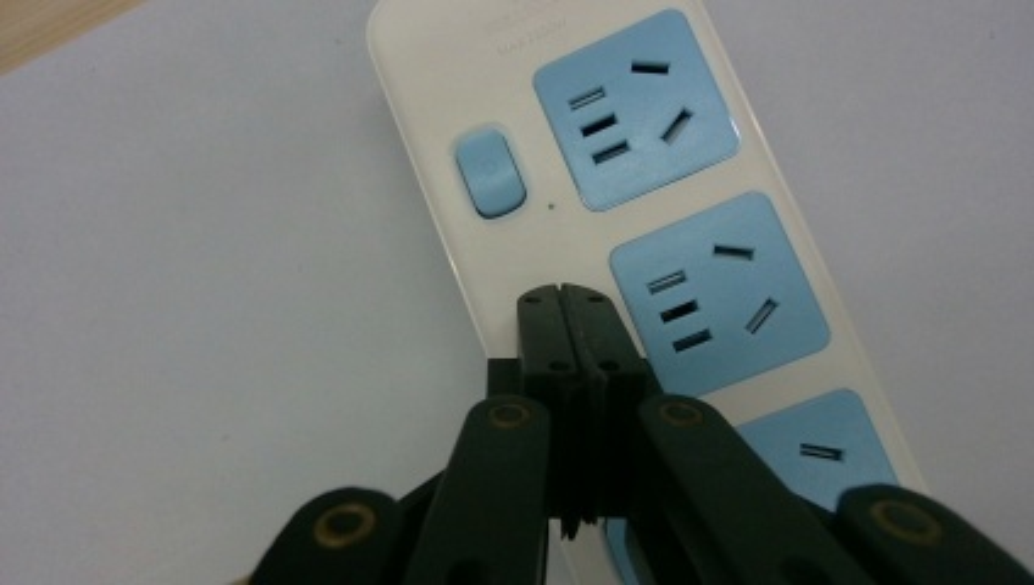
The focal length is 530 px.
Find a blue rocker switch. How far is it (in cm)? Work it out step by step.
Pixel: (488, 174)
Opposite edges: (473, 133), (505, 212)
Span in pixels = sqrt((505 - 473)^2 + (212 - 133)^2) = 85 px
Real span: about 1.8 cm
Depth = focal length * real span / span in pixels = 530 * 1.8 / 85 = 11.2 cm
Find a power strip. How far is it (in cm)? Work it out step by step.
Pixel: (632, 184)
Opposite edges: (475, 324), (784, 184)
Span in pixels = sqrt((784 - 475)^2 + (324 - 184)^2) = 339 px
Real span: about 6.9 cm
Depth = focal length * real span / span in pixels = 530 * 6.9 / 339 = 10.8 cm
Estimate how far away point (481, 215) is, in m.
0.113
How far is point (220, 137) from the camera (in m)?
0.156
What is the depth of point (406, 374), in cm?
14.4
